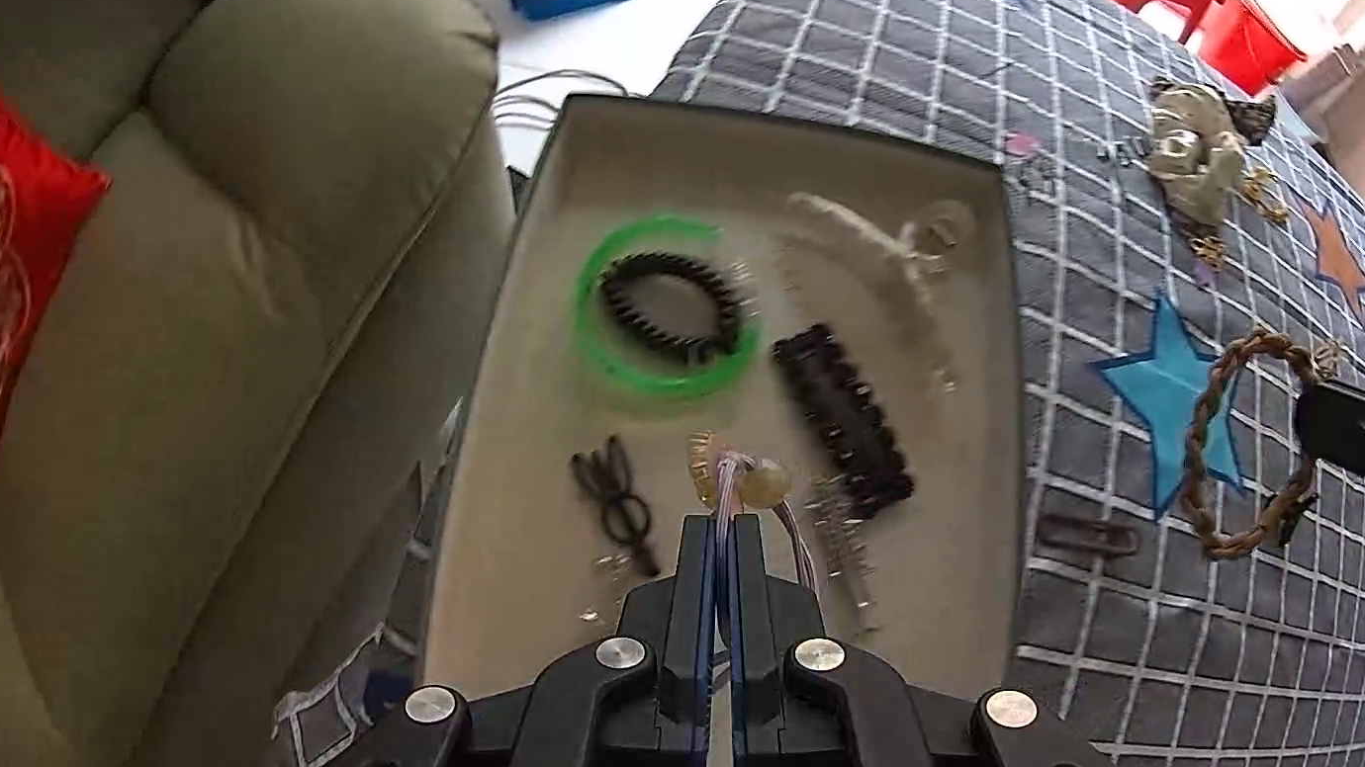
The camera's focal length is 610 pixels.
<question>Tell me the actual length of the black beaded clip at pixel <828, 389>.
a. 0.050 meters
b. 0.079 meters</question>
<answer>b</answer>
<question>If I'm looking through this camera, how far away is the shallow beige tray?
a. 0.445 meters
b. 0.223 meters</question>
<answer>b</answer>
